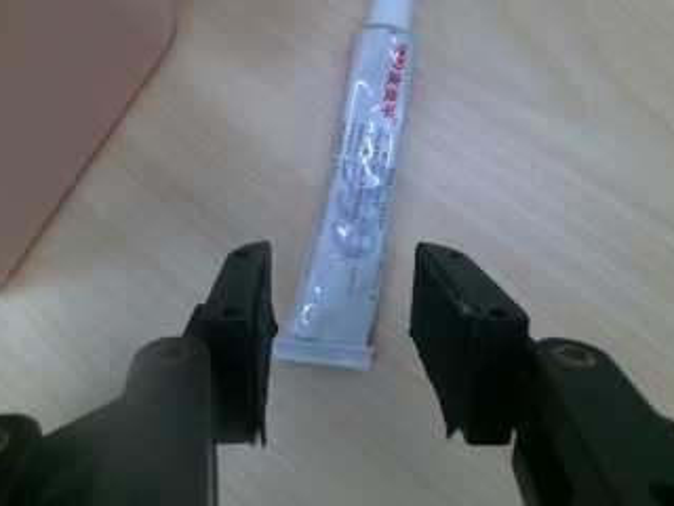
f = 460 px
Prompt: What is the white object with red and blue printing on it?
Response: It is a squeezable tube with a cap.

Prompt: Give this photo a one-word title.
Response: Tube

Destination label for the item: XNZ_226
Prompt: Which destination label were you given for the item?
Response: The destination label is XNZ_226.

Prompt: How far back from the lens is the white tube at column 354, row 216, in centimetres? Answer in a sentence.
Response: The photo places the white tube at column 354, row 216 at a depth of 15.0 centimetres.

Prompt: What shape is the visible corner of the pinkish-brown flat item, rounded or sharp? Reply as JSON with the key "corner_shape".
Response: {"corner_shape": "rounded"}

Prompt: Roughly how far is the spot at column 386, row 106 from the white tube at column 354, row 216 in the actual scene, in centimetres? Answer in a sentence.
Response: distance from the spot at column 386, row 106 to the white tube at column 354, row 216 is roughly 3.6 centimetres

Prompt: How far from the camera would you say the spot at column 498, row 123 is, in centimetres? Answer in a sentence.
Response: Along the camera's viewing axis, the spot at column 498, row 123 is 16.1 centimetres out.

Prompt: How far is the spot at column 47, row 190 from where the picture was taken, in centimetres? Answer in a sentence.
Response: In camera coordinates, the spot at column 47, row 190 has a depth of 15.4 centimetres.

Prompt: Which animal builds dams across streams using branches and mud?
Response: The beaver

